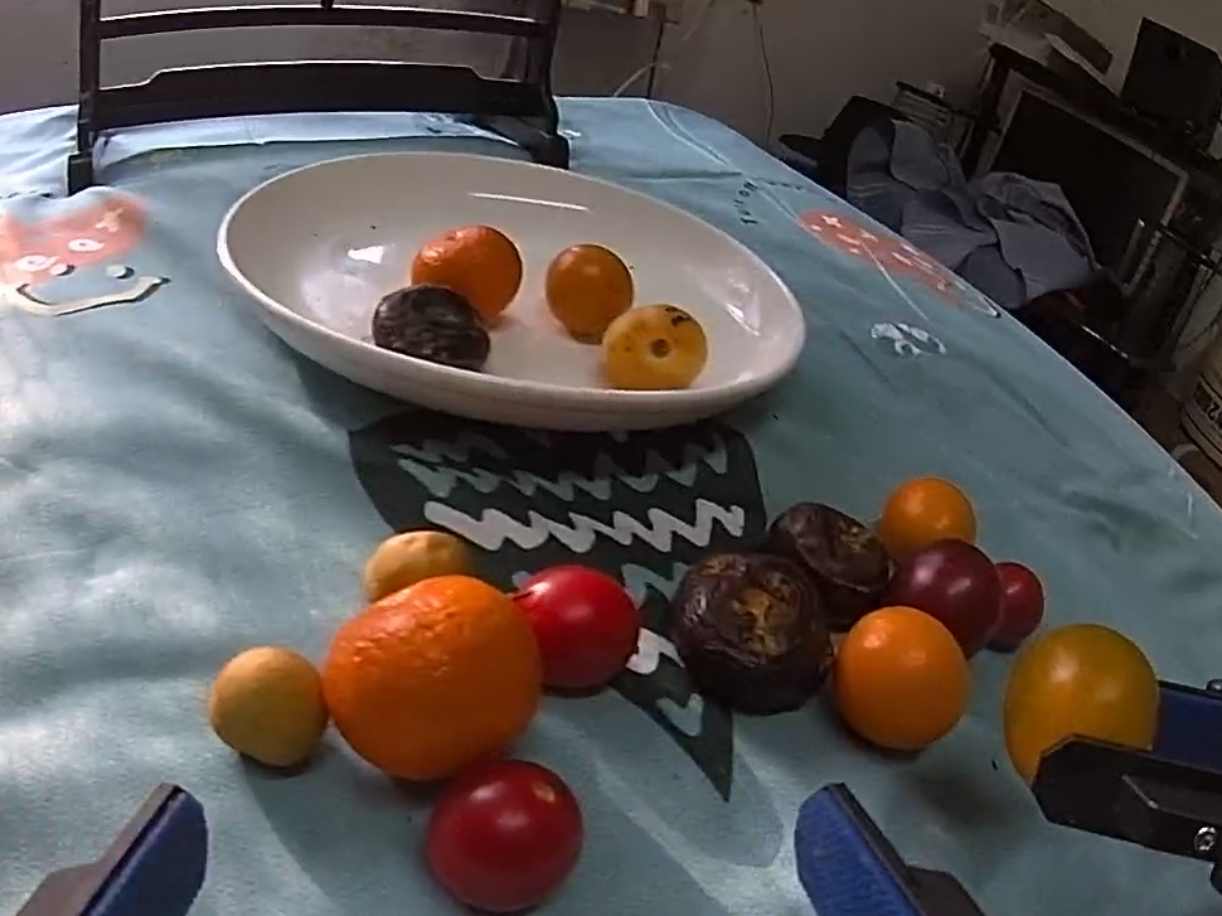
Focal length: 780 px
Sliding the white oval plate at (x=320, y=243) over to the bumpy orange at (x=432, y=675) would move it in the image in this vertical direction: down.
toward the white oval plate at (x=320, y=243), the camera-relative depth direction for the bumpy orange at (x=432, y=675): farther
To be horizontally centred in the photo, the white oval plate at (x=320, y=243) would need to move right.
